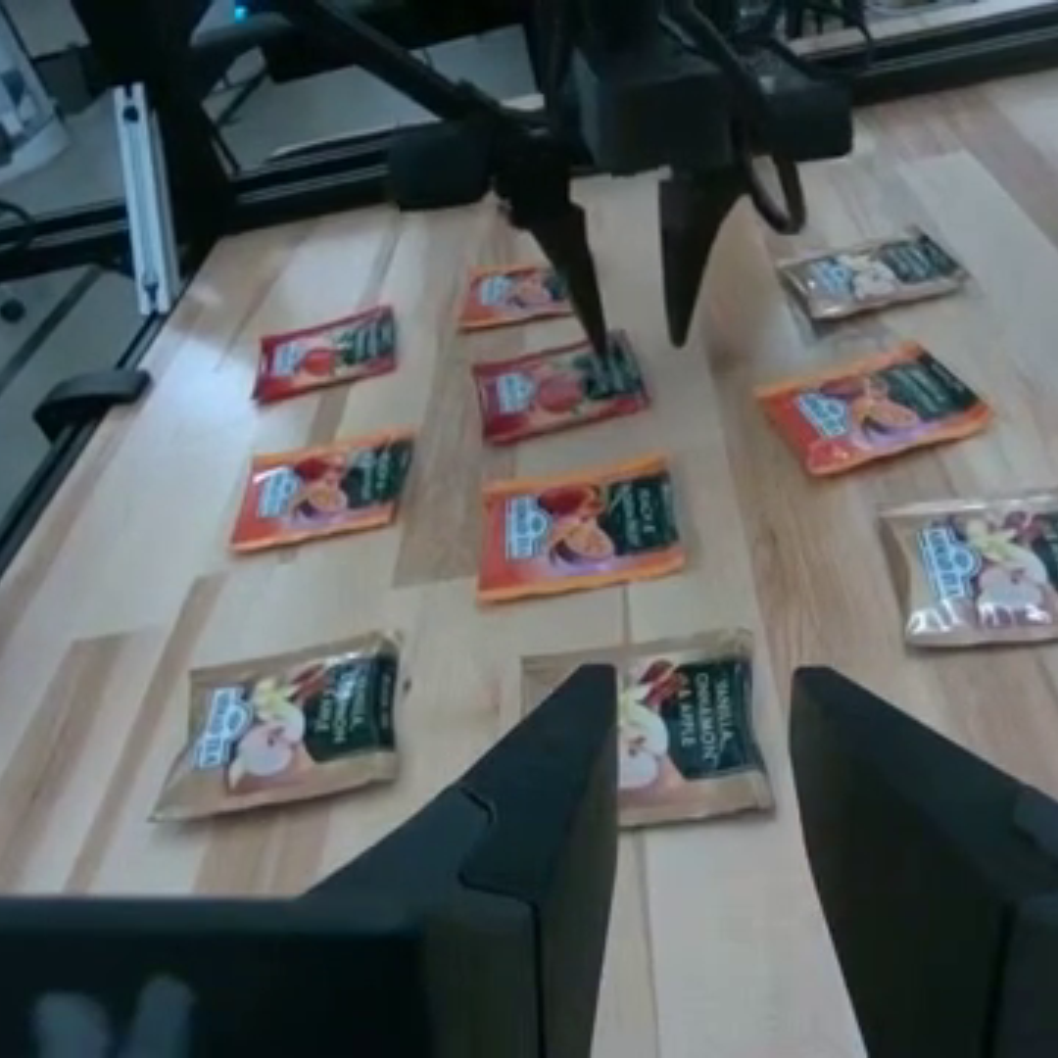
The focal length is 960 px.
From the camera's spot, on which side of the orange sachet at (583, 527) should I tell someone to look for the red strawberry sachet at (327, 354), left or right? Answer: left
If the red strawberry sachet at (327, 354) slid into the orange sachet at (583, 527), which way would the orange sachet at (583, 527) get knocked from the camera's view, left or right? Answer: right
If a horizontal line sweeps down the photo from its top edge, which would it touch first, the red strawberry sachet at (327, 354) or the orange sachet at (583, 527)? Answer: the red strawberry sachet
